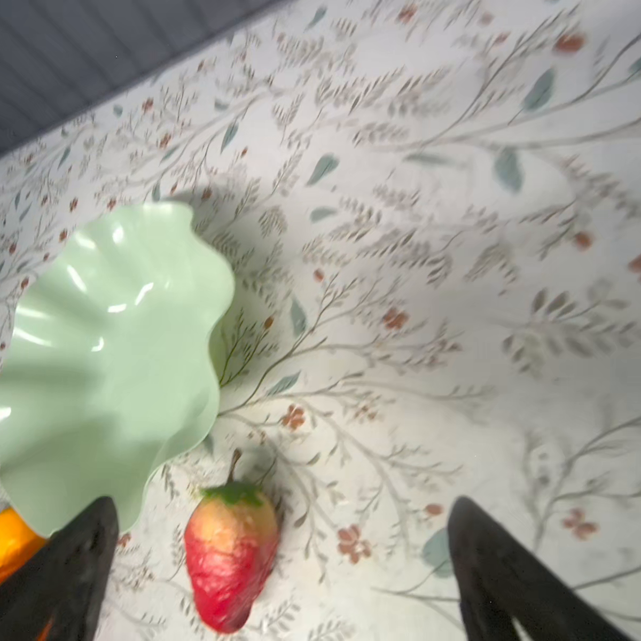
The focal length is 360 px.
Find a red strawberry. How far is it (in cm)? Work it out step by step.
Position in the image: (231, 560)
Opposite edges: (188, 521), (272, 562)
Span in the image = √((272 − 188)² + (562 − 521)²) = 93 px
True span ≈ 5.1 cm
Depth = focal length × true span ÷ span in the image = 360 × 5.1 ÷ 93 = 19.7 cm
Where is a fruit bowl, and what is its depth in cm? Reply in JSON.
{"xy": [100, 356], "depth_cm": 33.0}
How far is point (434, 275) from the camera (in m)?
0.229
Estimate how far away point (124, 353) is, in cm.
32.3
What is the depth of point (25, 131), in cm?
59.9
